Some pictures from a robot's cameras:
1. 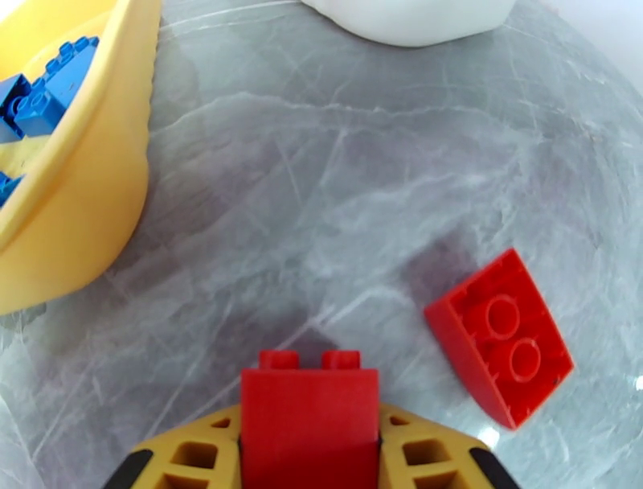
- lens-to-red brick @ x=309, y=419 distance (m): 0.068
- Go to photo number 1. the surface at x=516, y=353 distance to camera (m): 0.085
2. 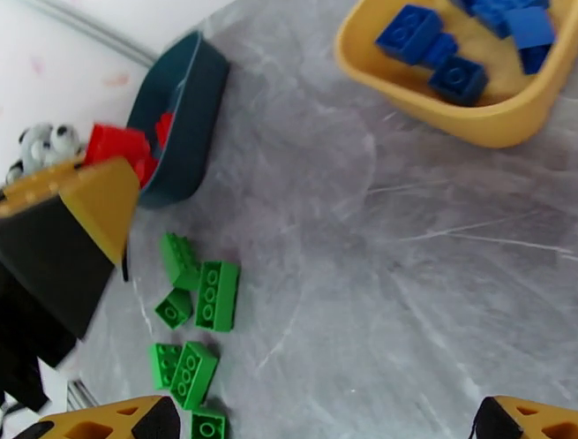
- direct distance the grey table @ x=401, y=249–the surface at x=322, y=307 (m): 0.075
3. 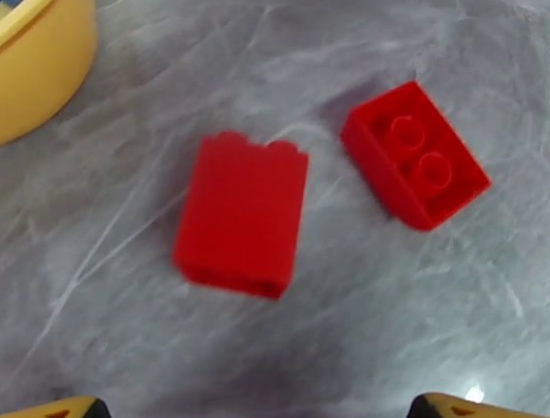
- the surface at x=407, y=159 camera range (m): 0.138
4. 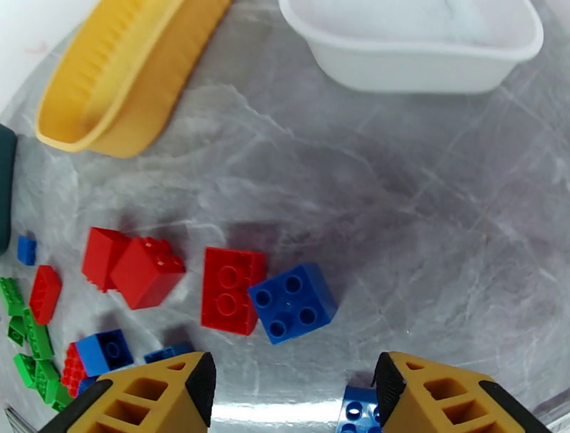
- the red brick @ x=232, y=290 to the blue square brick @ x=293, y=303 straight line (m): 0.047
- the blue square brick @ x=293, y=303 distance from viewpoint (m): 0.136
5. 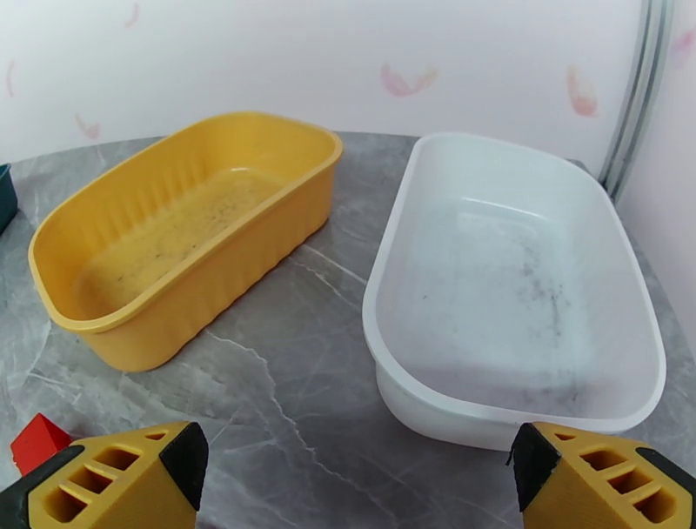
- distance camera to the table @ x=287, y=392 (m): 0.193
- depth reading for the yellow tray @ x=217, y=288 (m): 0.205
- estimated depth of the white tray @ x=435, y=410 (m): 0.127
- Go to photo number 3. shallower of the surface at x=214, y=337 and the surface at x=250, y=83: surface at x=214, y=337
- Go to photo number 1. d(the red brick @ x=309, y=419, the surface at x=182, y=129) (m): 0.125
